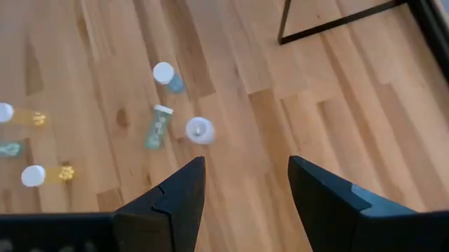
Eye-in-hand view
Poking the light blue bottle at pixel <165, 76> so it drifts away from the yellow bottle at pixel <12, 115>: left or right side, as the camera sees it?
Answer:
left
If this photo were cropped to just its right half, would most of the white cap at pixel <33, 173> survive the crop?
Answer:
no
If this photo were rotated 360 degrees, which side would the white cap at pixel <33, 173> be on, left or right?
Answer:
left
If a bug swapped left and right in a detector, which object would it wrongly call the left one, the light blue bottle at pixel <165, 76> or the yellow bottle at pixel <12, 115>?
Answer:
the light blue bottle
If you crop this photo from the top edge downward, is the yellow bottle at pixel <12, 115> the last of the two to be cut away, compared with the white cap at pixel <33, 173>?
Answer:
no
